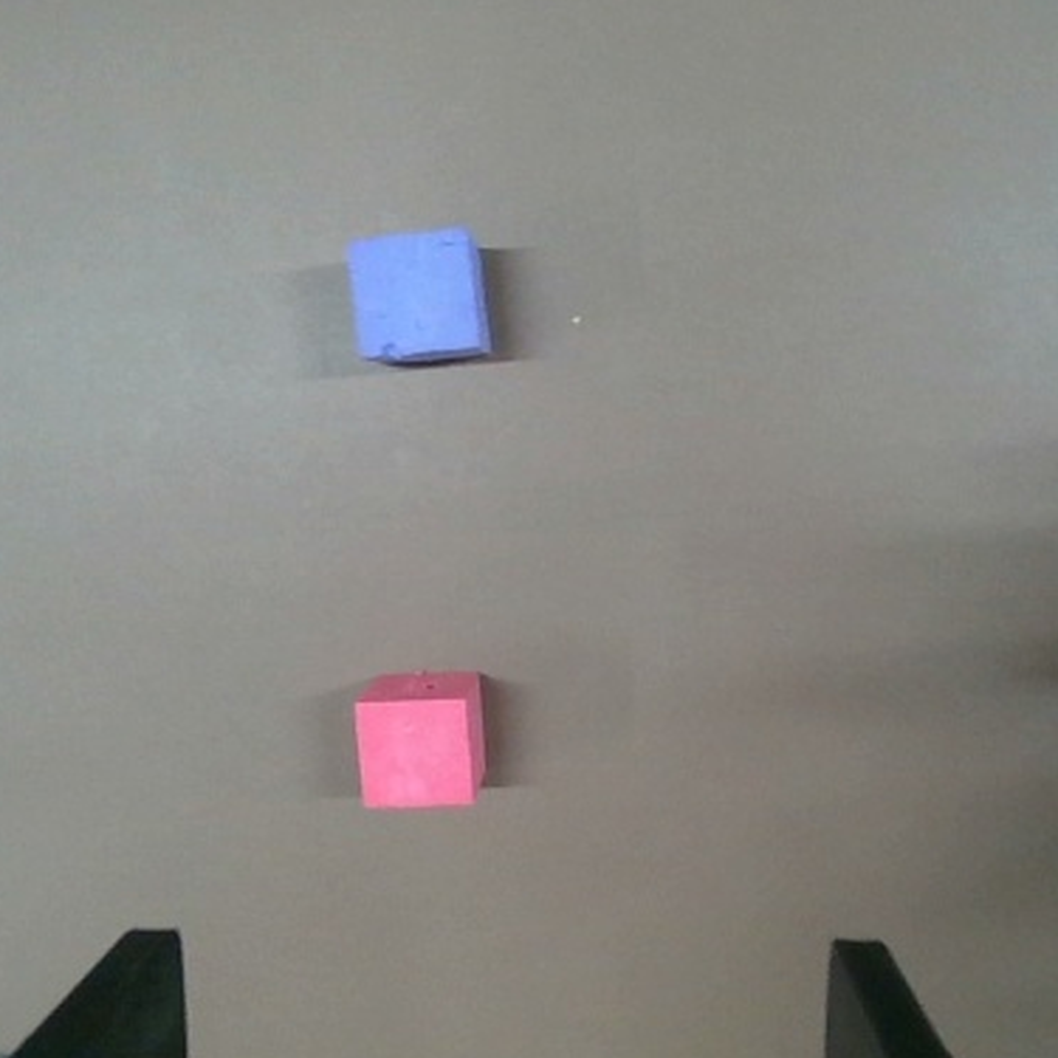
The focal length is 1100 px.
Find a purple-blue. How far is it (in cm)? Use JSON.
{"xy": [418, 294], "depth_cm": 54.8}
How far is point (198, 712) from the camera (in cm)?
64.5
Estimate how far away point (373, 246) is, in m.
0.545
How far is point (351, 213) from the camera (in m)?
0.599
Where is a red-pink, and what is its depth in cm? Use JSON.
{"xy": [418, 740], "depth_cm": 58.4}
